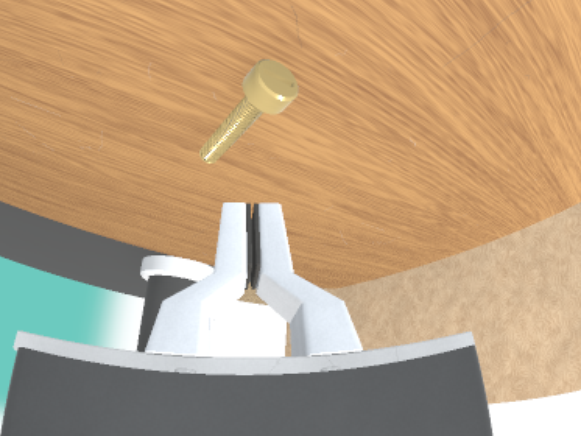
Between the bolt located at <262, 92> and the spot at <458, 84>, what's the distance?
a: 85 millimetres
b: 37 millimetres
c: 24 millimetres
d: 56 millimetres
a
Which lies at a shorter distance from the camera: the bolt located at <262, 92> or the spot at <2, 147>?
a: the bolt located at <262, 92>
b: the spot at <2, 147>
a
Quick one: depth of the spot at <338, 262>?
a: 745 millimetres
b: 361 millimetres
b
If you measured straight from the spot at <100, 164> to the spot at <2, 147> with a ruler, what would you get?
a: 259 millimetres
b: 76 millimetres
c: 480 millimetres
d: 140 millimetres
b
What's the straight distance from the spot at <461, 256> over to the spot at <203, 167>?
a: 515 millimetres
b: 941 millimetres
a
